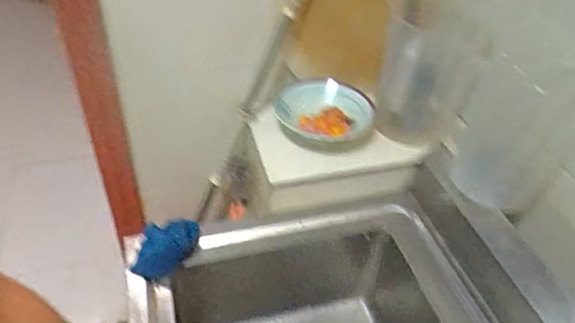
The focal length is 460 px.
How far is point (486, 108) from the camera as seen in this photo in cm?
78.0

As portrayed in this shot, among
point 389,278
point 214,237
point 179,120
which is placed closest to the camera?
point 214,237

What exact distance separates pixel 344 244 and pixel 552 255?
347 millimetres

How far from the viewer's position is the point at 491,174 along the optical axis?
2.582ft

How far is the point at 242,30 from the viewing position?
93.0 cm

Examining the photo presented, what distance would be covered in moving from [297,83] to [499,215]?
47.3 centimetres

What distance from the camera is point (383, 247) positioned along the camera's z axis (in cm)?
88.8

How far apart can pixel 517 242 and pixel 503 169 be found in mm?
121

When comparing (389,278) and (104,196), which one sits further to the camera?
(104,196)

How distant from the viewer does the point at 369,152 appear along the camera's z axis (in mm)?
918

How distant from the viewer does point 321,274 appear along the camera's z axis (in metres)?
0.93

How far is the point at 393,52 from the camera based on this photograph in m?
0.85

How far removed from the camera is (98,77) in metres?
0.89

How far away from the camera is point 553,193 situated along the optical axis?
0.74m

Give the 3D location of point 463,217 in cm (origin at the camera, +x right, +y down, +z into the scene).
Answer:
(31.1, 9.9, 81.1)

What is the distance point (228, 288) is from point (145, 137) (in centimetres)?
56.4

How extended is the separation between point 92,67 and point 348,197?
55.6 cm

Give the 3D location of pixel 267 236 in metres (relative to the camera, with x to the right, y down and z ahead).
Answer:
(-0.038, 0.140, 0.854)

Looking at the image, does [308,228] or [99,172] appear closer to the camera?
[308,228]

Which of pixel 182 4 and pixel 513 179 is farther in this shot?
pixel 182 4

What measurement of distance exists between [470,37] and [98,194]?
836mm

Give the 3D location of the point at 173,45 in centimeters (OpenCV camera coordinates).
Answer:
(-25.4, -25.9, 102.6)

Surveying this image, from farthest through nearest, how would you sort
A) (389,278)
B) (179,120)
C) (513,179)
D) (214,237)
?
(179,120), (389,278), (214,237), (513,179)
